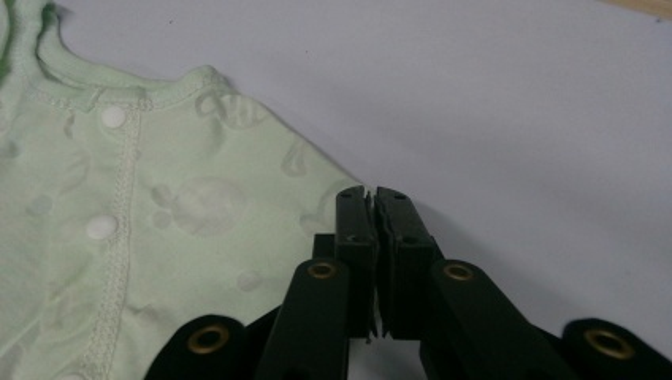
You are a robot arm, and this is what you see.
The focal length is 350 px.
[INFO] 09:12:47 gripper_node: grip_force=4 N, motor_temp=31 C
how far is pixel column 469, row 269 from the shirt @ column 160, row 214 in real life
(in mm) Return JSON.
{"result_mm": 99}
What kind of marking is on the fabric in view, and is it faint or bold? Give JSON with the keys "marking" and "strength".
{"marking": "printed shapes, including rounded spots", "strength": "faint"}
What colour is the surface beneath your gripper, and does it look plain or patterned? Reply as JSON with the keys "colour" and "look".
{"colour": "white", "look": "plain"}
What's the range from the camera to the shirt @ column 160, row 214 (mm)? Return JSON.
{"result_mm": 117}
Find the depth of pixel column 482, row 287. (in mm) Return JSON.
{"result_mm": 64}
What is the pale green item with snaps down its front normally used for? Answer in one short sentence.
It is normally worn as clothing on the upper body.
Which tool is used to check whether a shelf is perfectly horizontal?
A spirit level
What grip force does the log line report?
4 N
